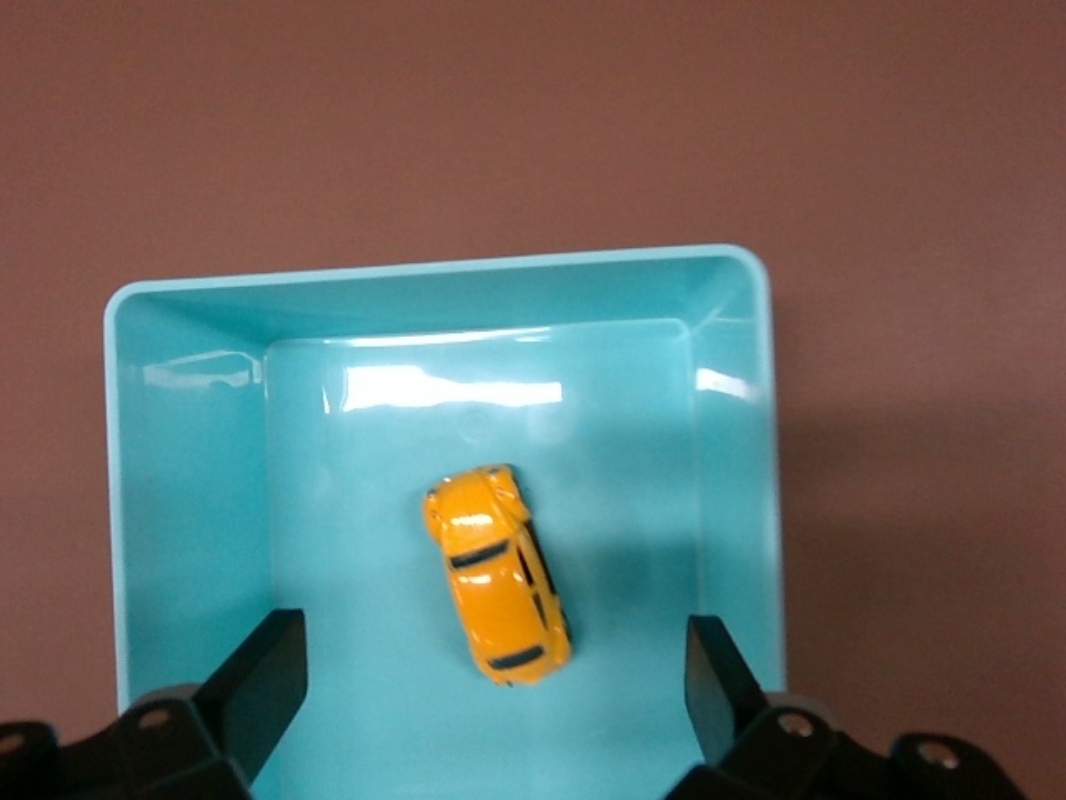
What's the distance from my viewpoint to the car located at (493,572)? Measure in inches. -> ~11.3 inches
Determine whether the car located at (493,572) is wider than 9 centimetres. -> nope
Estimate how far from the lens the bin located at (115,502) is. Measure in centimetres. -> ~24.2 centimetres
